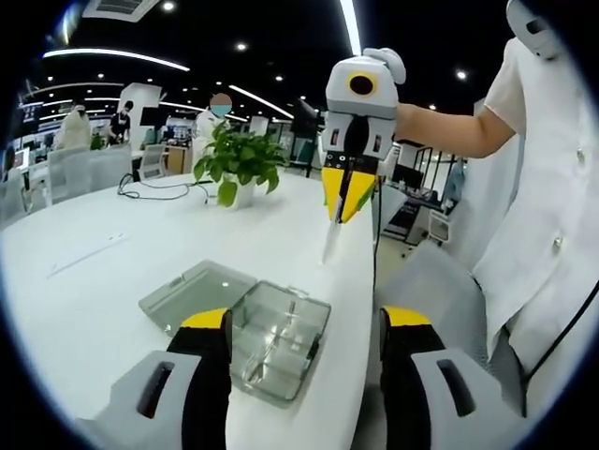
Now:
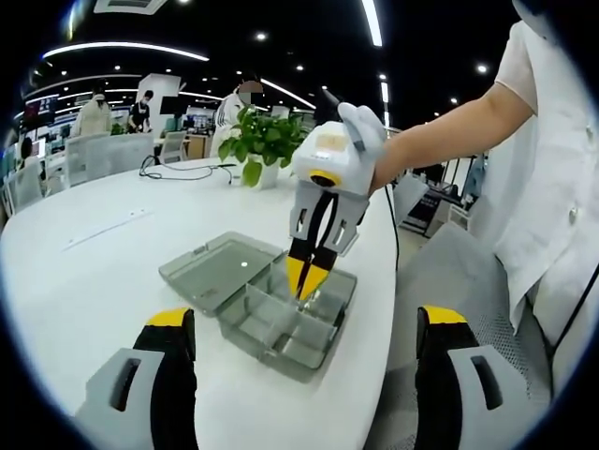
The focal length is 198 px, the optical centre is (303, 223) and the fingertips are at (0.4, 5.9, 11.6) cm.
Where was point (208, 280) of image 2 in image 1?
[186, 313]
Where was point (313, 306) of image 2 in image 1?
[288, 334]
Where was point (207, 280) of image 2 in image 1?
[185, 313]
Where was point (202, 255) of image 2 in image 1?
[179, 286]
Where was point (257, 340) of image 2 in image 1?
[235, 374]
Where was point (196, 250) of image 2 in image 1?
[172, 282]
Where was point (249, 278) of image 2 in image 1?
[229, 307]
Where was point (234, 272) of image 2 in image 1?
[210, 304]
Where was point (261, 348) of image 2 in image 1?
[240, 380]
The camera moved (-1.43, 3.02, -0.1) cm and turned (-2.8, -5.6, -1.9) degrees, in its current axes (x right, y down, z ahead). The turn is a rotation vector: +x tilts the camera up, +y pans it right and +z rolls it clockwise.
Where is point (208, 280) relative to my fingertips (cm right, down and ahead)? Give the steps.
Same point in image 1: (186, 313)
Lens distortion: too large to triangulate
Estimated depth ≈ 22.9 cm
Right of the camera ≈ -12.5 cm
Down from the camera ≈ 7.4 cm
Offset = (right, down, depth) - fingertips = (-12.5, 7.4, 22.9) - (0.4, 5.9, 11.6) = (-12.9, 1.5, 11.3) cm
Would closing now pinch that exact spot? no
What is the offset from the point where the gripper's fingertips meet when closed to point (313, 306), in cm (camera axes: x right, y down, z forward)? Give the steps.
Same point in image 1: (288, 334)
Lens distortion: too large to triangulate
Estimated depth ≈ 26.0 cm
Right of the camera ≈ 1.3 cm
Down from the camera ≈ 11.5 cm
Offset = (right, down, depth) - fingertips = (1.3, 11.5, 26.0) - (0.4, 5.9, 11.6) = (0.9, 5.6, 14.4) cm
Would closing now pinch that exact spot? no
